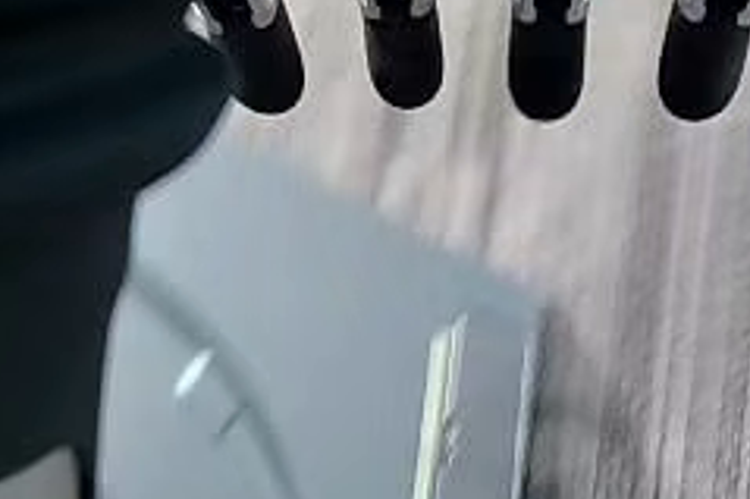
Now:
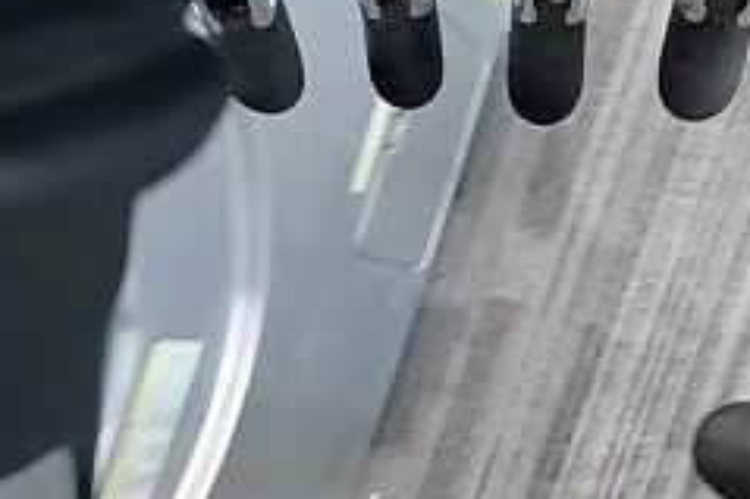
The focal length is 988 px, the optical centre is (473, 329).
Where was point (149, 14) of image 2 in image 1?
on the gripper
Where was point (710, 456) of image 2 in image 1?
out of view
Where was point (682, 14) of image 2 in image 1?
on the gripper
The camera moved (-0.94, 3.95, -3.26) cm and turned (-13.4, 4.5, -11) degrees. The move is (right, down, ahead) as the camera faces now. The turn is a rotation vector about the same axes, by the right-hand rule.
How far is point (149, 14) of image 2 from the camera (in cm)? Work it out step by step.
Match in image 1: it moves with the camera, so can't triangulate
Depth by eye ≈ 6.4 cm
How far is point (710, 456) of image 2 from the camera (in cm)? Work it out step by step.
Match in image 1: out of view, so can't triangulate
Depth by eye ≈ 57.5 cm
